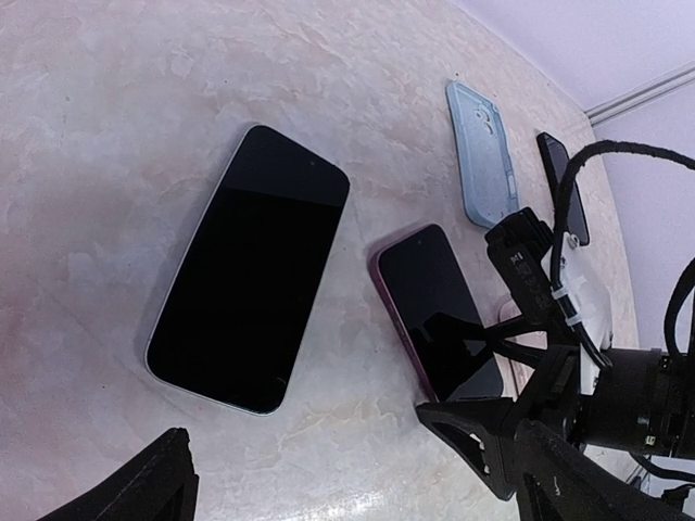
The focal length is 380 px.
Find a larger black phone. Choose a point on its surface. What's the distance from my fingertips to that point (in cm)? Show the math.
Where the fingertips would meet: pixel (353, 451), depth ≈ 9.4 cm
Larger black phone: pixel (249, 271), depth ≈ 18.2 cm
Ahead = object depth − fingertip depth = 18.2 − 9.4 = 8.8 cm
Right of the fingertips ≈ -5.0 cm
Down from the fingertips ≈ -4.6 cm
Straight-line distance = √(ahead² + right² + down²) = √(8.8² + (-5.0)² + (-4.6)²) = 11.1 cm
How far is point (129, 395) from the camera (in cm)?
14.5
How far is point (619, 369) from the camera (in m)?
0.16
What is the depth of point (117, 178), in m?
0.16
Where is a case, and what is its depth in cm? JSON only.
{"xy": [481, 152], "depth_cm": 34.0}
